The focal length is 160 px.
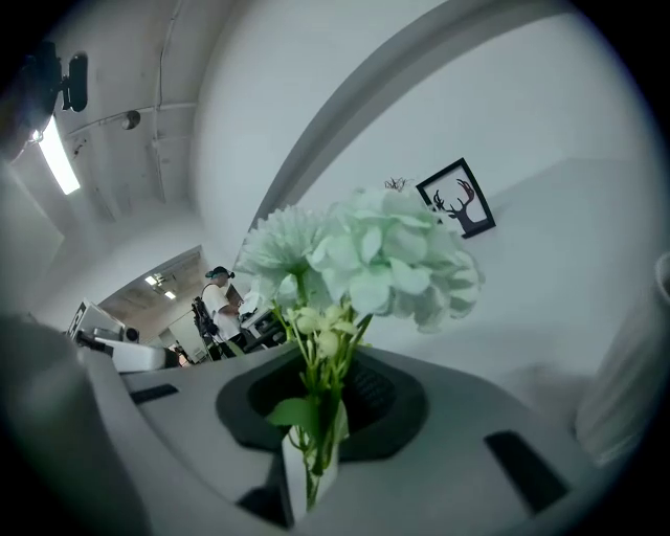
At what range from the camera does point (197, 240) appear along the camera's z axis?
79.45 inches

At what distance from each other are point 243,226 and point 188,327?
4.494m

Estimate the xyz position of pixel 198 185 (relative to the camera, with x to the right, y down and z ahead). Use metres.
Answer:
(-1.698, -1.062, 1.594)

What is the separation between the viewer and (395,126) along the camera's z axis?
0.521 m

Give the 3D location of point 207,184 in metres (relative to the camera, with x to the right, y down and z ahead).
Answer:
(-1.366, -0.934, 1.425)

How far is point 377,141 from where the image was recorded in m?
0.598

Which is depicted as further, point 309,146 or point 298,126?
point 309,146

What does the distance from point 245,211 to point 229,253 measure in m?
0.928

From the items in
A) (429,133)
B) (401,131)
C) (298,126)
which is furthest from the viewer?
(298,126)

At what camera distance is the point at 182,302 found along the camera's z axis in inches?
141.61

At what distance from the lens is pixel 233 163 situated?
1.014m

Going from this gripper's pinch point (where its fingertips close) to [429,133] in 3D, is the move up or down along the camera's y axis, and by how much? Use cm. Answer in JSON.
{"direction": "up", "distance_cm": 59.6}

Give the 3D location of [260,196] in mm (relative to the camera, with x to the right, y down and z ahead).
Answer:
(-479, -498, 1016)

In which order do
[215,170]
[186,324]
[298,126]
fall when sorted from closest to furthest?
1. [298,126]
2. [215,170]
3. [186,324]

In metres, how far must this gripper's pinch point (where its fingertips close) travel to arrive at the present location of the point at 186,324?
5.619

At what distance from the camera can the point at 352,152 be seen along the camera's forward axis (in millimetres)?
687

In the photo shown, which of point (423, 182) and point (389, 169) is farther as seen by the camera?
point (389, 169)

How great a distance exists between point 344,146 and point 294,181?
16.58 inches

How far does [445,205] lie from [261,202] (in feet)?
3.600

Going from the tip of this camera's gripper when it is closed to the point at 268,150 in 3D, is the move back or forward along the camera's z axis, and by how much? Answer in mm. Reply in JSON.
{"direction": "forward", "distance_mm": 674}

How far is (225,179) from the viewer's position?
46.22 inches

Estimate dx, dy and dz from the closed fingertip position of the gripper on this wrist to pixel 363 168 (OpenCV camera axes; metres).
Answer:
(0.183, -0.540, 0.591)

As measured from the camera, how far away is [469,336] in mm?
167

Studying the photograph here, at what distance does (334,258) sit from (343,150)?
858 millimetres

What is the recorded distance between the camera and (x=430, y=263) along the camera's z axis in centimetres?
8.4

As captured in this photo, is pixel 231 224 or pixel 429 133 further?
pixel 231 224

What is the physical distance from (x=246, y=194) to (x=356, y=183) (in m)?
0.867
